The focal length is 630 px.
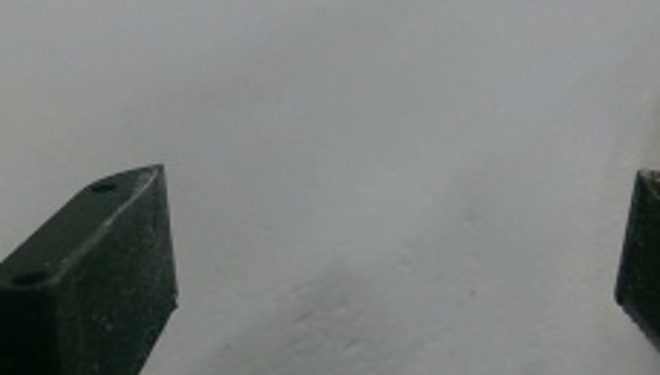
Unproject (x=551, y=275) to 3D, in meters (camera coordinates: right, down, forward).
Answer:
(0.052, 0.021, 0.142)

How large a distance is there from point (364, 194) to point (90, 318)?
85mm

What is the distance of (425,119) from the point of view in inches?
6.45

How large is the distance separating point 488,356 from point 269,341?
4.8 centimetres

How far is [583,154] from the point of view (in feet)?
0.52

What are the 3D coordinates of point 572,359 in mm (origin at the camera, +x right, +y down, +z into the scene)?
(53, 38, 133)

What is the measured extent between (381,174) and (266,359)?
53 mm

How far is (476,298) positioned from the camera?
0.459ft

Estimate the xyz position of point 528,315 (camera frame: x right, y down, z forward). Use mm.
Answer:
(45, 29, 138)

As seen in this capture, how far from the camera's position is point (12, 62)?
0.564 feet

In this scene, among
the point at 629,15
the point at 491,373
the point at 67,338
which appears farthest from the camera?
the point at 629,15

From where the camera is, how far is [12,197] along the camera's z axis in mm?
152

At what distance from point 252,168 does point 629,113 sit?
101 millimetres

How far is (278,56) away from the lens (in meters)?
0.17

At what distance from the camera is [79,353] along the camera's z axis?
76mm

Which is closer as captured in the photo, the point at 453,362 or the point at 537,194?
the point at 453,362

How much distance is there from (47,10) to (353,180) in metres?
0.10

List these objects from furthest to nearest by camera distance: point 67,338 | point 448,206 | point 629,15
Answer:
1. point 629,15
2. point 448,206
3. point 67,338

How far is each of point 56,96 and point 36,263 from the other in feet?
0.34

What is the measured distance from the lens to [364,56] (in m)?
0.17

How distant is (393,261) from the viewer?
144 millimetres

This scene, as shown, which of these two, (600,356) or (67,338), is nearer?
(67,338)

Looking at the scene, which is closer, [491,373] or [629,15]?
[491,373]
